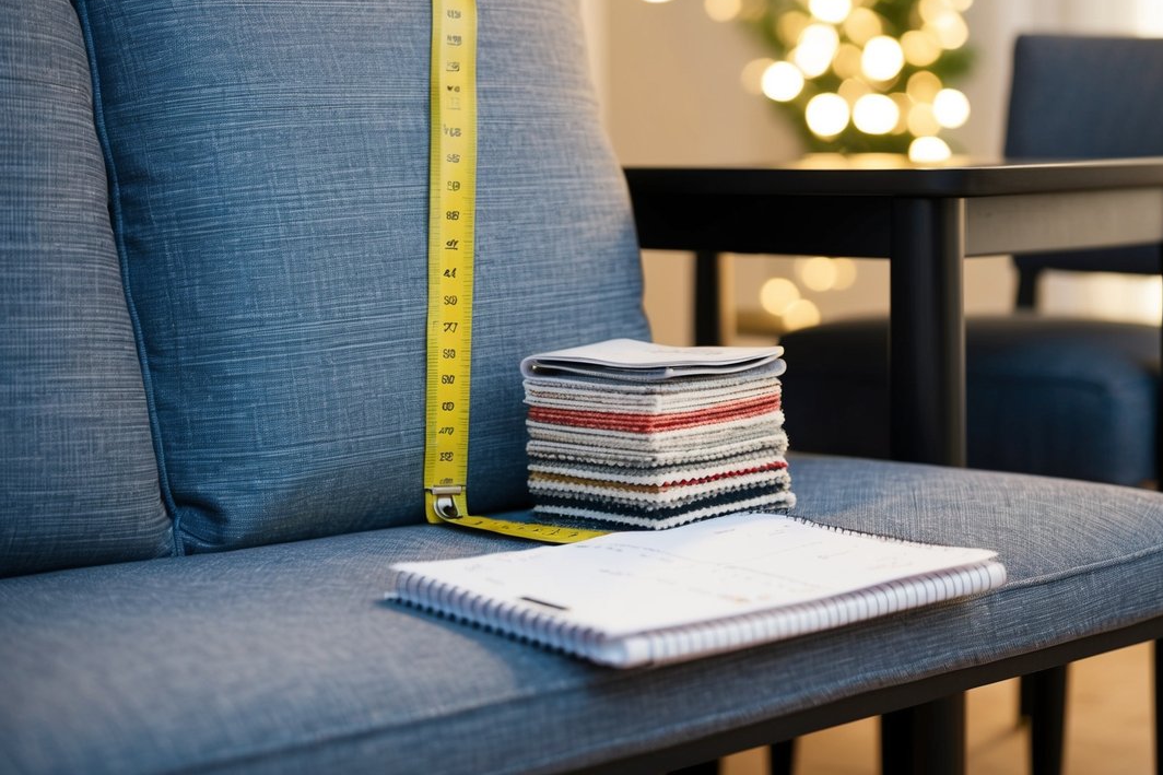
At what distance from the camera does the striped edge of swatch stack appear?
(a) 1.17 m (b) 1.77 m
b
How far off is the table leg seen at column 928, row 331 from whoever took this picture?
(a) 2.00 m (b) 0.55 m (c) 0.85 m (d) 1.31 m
a
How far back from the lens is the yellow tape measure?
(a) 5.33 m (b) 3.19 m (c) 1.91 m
c
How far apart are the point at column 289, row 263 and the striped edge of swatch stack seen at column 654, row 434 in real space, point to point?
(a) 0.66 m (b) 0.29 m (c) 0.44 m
b
